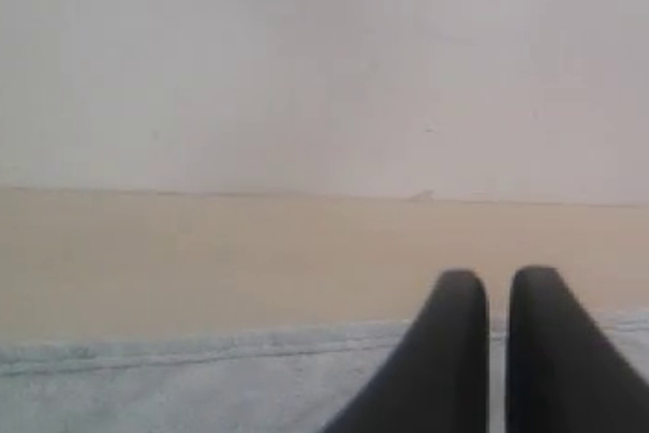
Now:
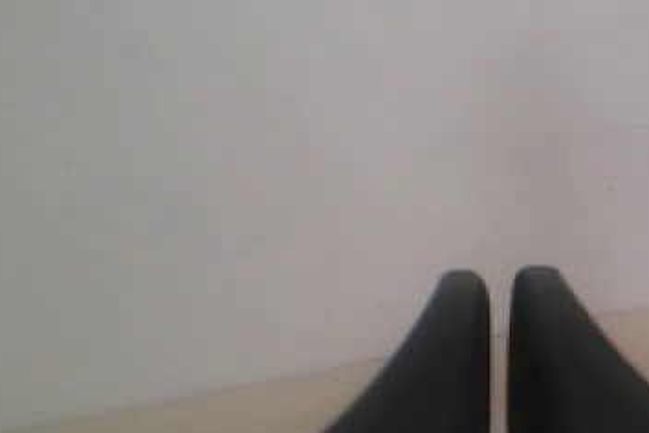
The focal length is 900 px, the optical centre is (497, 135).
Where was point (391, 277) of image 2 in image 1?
[92, 105]
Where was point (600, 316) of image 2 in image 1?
[314, 197]
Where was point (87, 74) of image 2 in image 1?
out of view
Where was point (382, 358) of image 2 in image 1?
[60, 188]
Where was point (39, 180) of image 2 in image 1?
out of view
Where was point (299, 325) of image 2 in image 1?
out of view
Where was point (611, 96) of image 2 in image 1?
out of view
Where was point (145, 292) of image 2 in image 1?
out of view
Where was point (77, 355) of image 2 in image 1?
out of view
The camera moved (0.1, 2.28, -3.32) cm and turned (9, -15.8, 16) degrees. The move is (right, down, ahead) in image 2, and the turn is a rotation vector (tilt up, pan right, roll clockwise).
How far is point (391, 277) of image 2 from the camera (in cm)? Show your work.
Match in image 1: (92, 105)
Lens distortion: small
With the camera's turn undone = (92, 105) rotated by (-9, 15.8, -16) degrees = (383, 316)
Disparity in y = 316 - 277 = 39 px
Pixels from centre = 316 - 135 = 181 px
Depth = (focal length * move down - pixels from centre * move ahead) / disparity = (900 * 2.28 - 181 * (-3.32)) / 39 = (2052 - (-600.92)) / 39 = 2652.92 / 39 = 68.0 cm
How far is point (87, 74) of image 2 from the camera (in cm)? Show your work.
Match in image 1: out of view, so can't triangulate
Depth ~ 61.6 cm
